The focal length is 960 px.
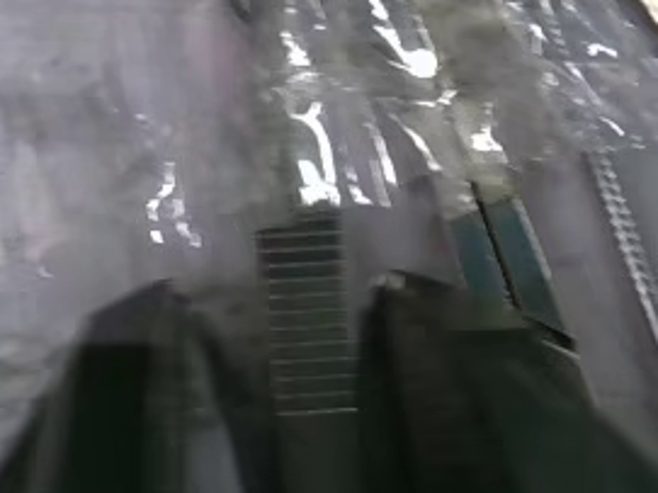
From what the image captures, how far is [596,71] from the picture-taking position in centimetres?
12.1

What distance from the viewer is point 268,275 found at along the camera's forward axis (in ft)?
0.338

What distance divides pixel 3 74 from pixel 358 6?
0.152 ft

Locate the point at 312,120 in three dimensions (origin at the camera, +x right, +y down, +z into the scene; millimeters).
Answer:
(-2, -15, 114)

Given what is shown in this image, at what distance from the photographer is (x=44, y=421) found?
0.077 metres

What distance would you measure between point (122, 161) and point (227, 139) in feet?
0.042

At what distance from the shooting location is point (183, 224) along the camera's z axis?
0.108 m

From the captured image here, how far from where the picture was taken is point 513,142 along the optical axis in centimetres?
11.5

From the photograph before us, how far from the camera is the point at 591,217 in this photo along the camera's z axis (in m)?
0.111

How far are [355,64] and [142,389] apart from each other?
5.6 cm

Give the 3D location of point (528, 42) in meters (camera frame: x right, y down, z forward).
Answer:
(0.025, -0.025, 0.123)

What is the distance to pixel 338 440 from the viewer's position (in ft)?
0.310

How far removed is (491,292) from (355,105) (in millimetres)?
27

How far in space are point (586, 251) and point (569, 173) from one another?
0.40 inches

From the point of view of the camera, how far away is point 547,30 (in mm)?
124

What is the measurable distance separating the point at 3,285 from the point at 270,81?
4.0cm

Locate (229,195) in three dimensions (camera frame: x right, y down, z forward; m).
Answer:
(-0.012, -0.006, 0.110)

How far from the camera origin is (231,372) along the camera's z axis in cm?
9.7
